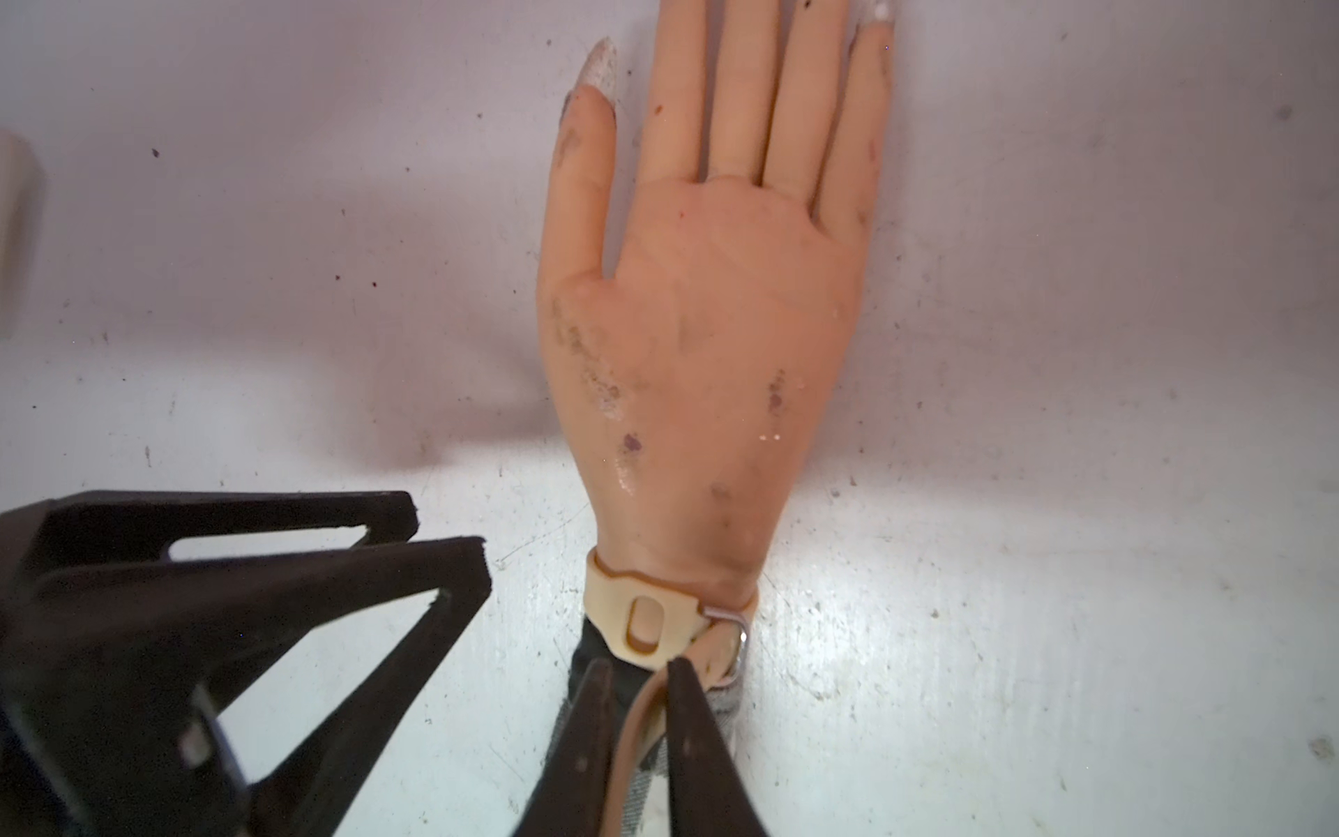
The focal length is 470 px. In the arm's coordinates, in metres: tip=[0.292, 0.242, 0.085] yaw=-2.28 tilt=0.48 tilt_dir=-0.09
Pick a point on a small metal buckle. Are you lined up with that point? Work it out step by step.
Small metal buckle: pixel (718, 614)
Spot straight below the gripper: (688, 615)
Gap right in the image ≈ 0.008 m
Gap up in the image ≈ -0.001 m
Image right, in the arm's axes = (cos(yaw), sin(yaw)) = (cos(-2.28), sin(-2.28)) = (-0.651, -0.759)
Image up, in the arm's axes = (-sin(yaw), cos(yaw)) = (0.759, -0.651)
Move = gap right × image right + gap up × image up = 0.008 × (-0.651, -0.759) + (-0.001) × (0.759, -0.651) = (-0.006, -0.005) m
Goal = tip + move = (0.292, 0.242) + (-0.006, -0.005) = (0.286, 0.237) m
Distance to move = √((-0.006)² + (-0.005)²) = 0.008 m
Lined up (within 0.02 m)? 0.008 < 0.02, so yes
